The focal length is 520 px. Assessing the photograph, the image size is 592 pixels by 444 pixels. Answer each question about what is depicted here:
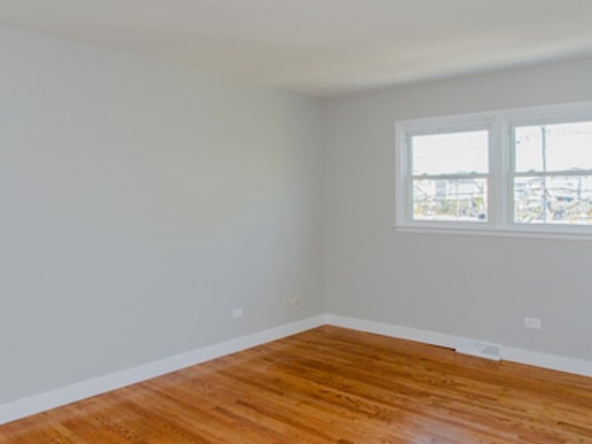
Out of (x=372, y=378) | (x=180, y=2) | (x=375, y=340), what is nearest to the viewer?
(x=180, y=2)

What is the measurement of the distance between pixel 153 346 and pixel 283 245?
1745 mm

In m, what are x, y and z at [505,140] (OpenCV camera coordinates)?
(1.87, -0.72, 4.59)

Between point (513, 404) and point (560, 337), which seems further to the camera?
point (560, 337)

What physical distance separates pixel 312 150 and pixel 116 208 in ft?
8.12

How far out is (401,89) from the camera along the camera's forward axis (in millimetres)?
5229

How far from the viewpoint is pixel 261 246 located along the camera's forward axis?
5159mm

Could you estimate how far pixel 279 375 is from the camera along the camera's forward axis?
4247 millimetres

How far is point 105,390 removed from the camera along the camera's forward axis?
3.89 meters

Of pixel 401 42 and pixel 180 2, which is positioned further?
pixel 401 42

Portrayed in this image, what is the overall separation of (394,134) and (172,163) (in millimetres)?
2299

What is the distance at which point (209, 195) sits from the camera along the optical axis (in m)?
4.64

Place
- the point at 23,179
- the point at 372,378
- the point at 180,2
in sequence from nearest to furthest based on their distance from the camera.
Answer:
the point at 180,2 < the point at 23,179 < the point at 372,378

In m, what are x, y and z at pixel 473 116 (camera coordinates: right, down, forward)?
(1.64, -0.97, 4.74)

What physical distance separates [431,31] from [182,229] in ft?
8.19

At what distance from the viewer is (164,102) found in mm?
4233

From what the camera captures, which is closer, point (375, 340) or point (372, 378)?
point (372, 378)

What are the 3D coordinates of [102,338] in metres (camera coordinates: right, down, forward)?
(-1.43, 0.86, 3.89)

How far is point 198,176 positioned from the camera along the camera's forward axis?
14.9 feet

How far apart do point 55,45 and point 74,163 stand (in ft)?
2.65

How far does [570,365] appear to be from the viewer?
426 centimetres

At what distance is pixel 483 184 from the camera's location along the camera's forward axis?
4796 mm

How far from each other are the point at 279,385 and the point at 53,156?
233 cm
